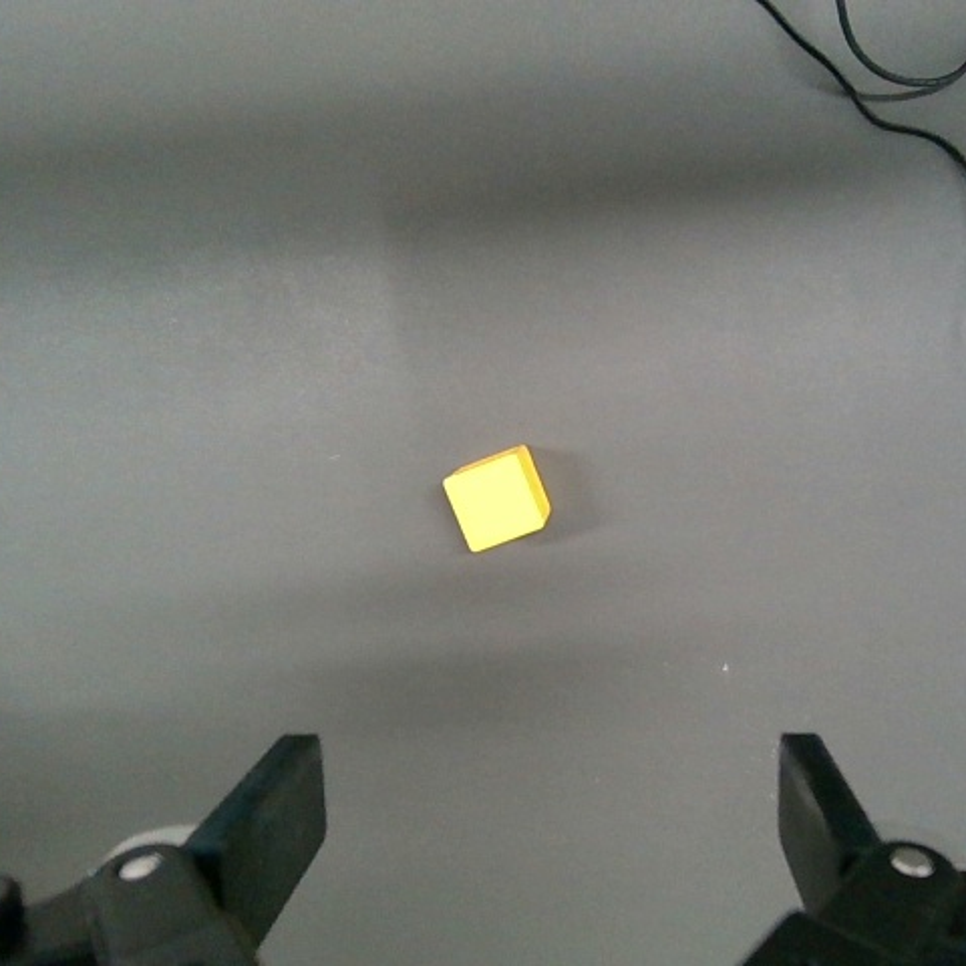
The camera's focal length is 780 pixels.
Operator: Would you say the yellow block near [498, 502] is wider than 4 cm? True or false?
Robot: True.
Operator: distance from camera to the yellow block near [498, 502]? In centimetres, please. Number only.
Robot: 49
